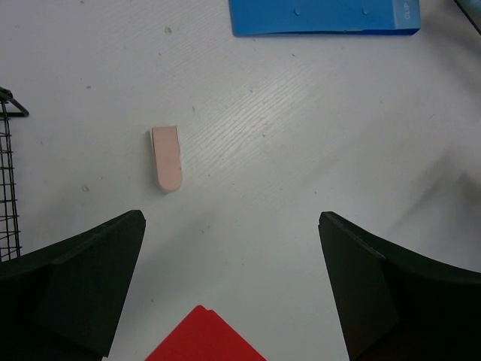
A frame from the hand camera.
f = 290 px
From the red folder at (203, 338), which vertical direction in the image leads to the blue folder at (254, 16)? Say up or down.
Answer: Up.
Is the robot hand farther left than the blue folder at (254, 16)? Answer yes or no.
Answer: Yes.
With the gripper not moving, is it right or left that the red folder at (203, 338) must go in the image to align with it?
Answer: Right.
